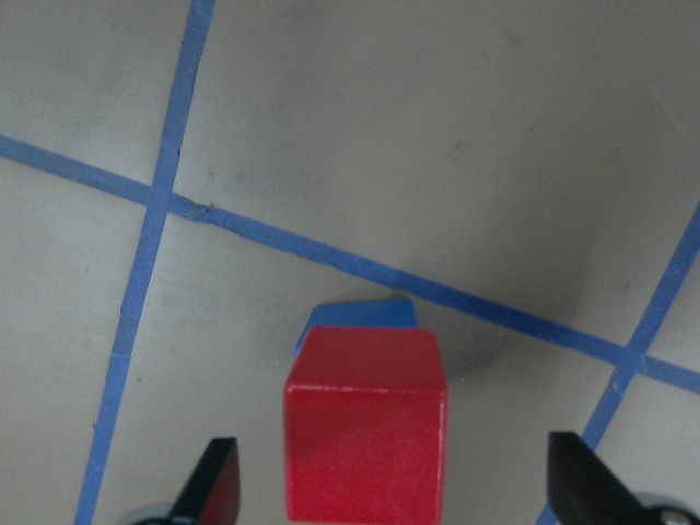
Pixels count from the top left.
Before approaching the blue block near [389, 312], the arm must first move 5 mm to the right and 28 mm up.
To be in line with the red block near [365, 388], the fingertips should slide 8 mm to the left.
The fingertips would come level with the blue block near [389, 312] after a forward move of 71 mm.
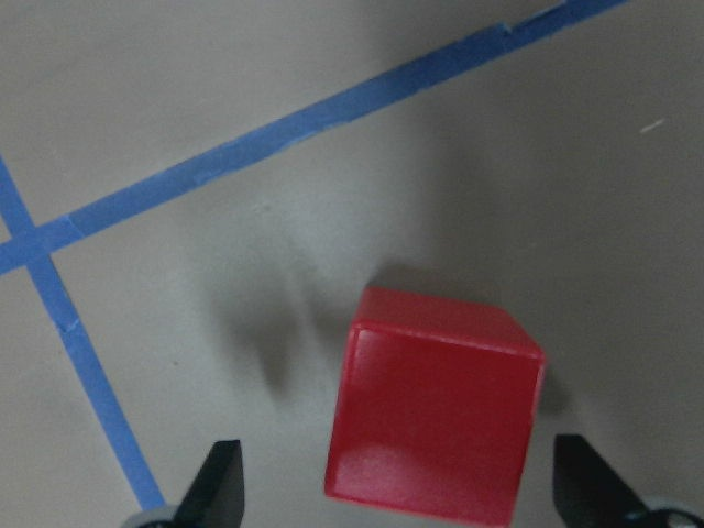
Before approaching the red block near [443, 373], the arm must first move 9 mm to the right and 35 mm up.
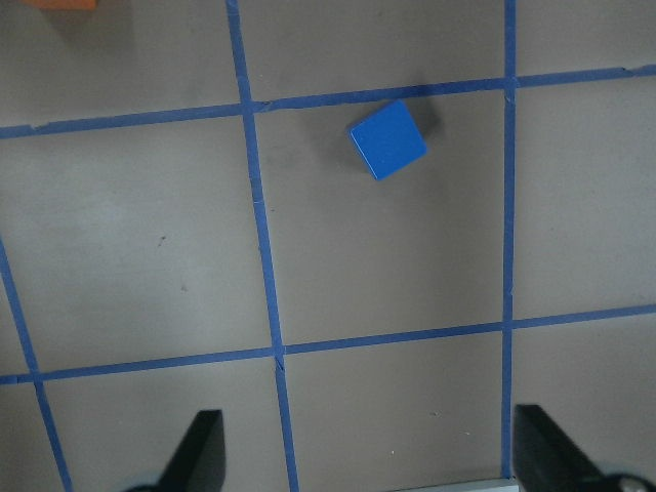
Before approaching the blue block near [387, 138], the arm must first move 34 mm to the right and 119 mm up.
